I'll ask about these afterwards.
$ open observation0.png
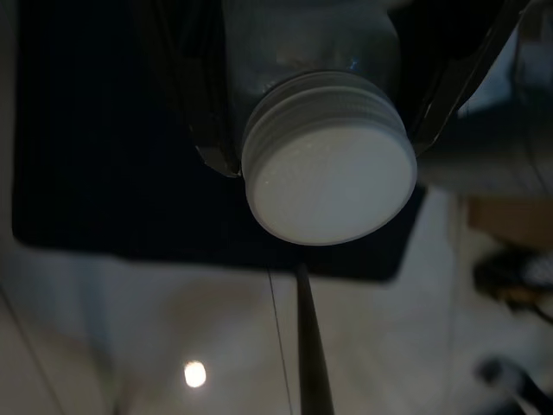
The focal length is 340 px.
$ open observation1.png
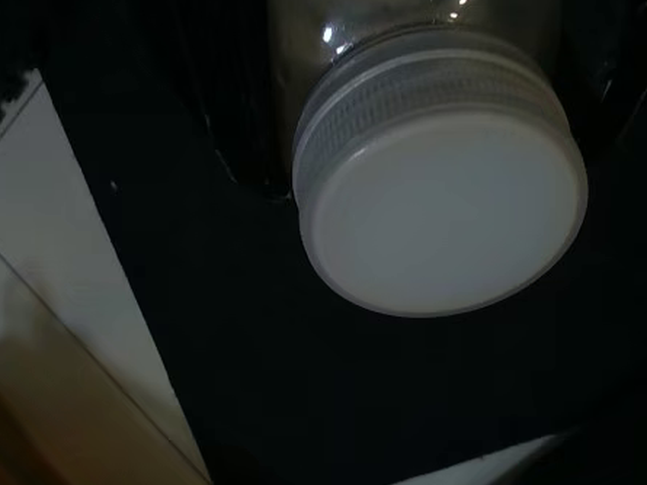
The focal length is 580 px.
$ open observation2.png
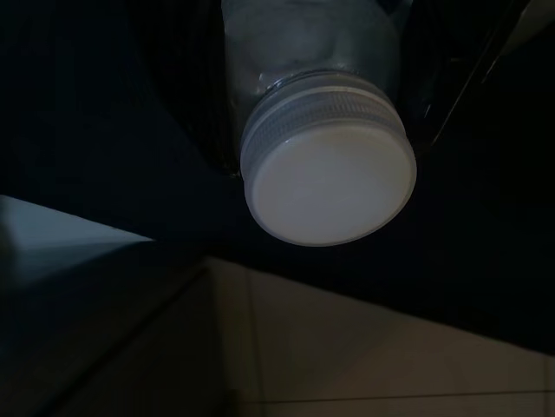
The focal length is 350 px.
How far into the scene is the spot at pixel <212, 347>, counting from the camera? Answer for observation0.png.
about 90.6 cm
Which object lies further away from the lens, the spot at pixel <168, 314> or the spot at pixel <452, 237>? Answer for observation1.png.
the spot at pixel <168, 314>
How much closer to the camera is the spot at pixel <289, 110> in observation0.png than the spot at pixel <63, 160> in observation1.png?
60.8 cm
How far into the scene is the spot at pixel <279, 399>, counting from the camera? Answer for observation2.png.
about 79.0 cm
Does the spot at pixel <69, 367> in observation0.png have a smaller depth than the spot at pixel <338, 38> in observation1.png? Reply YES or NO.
NO
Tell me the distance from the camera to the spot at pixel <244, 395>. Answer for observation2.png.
about 79.3 cm
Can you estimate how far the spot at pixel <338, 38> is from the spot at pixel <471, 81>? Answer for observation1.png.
about 1.8 cm
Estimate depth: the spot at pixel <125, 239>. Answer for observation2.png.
about 71.4 cm
